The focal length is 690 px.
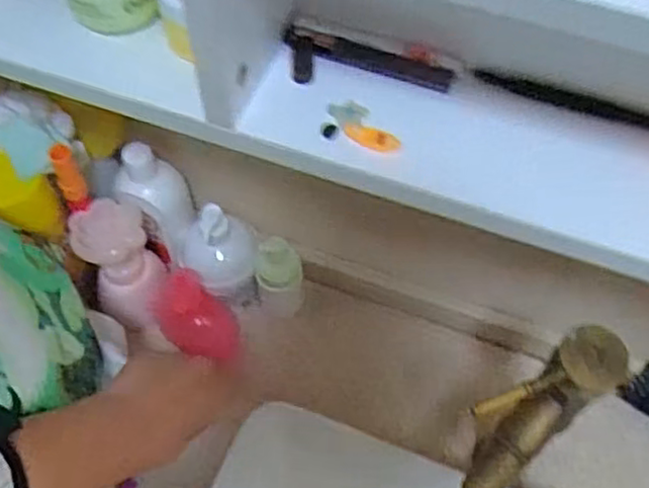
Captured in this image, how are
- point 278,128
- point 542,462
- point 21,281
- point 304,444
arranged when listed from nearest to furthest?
point 278,128 < point 21,281 < point 304,444 < point 542,462

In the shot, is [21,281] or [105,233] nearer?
[21,281]

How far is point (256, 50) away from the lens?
0.45m

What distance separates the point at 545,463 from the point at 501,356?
0.376 ft

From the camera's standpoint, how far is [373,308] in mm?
768

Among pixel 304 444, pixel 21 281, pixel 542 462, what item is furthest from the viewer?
pixel 542 462

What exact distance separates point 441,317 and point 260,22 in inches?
16.36

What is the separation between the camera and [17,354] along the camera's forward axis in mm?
440

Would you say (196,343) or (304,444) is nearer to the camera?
(304,444)

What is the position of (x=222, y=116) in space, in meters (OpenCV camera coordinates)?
(-0.063, -0.079, 0.427)

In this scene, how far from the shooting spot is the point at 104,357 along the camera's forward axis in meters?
0.55

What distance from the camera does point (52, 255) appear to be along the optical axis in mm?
581

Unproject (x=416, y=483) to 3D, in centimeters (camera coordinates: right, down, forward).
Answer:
(8.4, 21.7, 62.3)

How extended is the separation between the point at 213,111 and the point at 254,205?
33.9cm

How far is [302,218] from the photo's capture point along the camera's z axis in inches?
30.09

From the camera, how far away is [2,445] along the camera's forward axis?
1.103ft

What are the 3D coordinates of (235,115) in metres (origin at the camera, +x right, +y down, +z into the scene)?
(-0.056, -0.080, 0.428)

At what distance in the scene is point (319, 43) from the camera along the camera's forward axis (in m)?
0.46

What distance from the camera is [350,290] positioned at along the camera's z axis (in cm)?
77.0

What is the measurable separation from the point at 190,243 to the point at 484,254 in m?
0.31

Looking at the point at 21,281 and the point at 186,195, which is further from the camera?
the point at 186,195

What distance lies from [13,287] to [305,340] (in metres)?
0.36

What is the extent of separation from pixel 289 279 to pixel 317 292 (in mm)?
70
